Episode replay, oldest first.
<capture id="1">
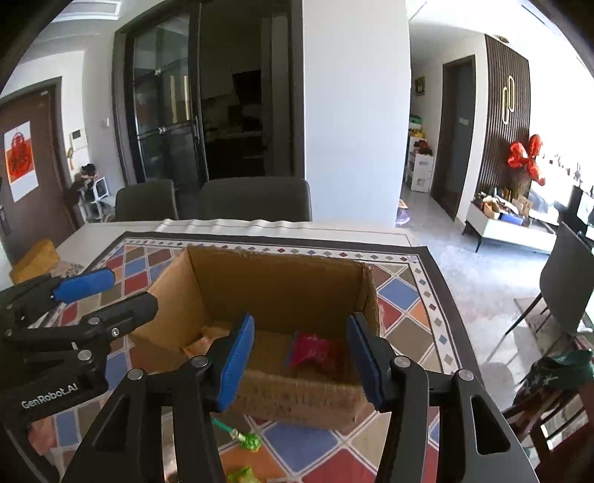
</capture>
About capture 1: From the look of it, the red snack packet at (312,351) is 11.0 inches from the camera.
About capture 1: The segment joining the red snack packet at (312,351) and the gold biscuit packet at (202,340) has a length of 5.7 inches.
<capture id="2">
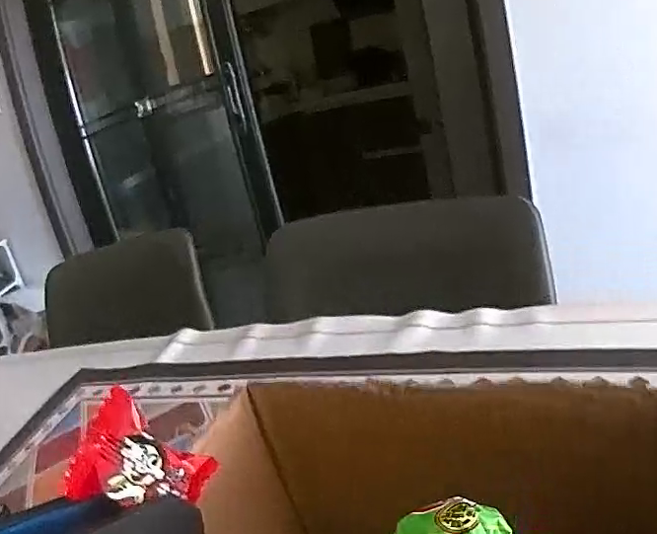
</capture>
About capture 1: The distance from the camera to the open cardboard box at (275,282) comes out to 11.0 inches.
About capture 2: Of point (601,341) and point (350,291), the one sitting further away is point (350,291).
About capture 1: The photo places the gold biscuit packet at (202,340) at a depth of 10.6 inches.
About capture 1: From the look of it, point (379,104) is 39.8 inches from the camera.
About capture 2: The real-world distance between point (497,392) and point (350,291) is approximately 19.9 inches.
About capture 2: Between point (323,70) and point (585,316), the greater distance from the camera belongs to point (323,70).
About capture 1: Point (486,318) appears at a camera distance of 46.0 inches.
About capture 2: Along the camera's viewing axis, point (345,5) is 135.1 inches out.
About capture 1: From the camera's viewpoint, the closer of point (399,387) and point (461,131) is point (399,387).
